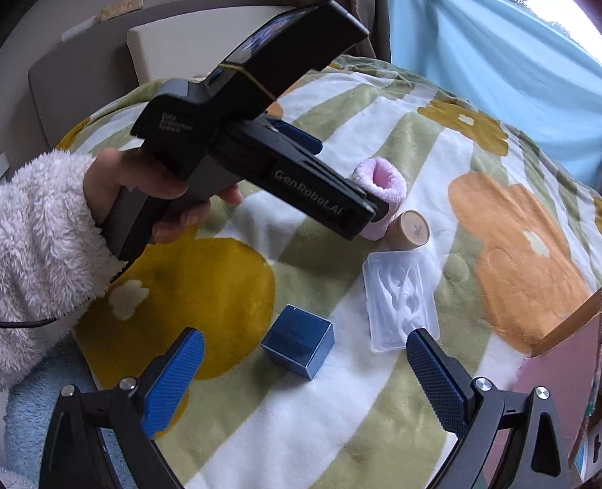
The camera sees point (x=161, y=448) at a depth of 11 centimeters.
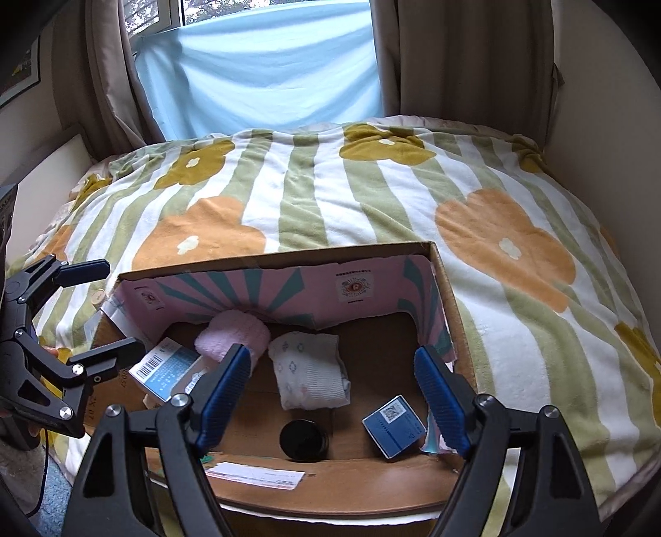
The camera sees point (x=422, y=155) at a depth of 51 centimeters.
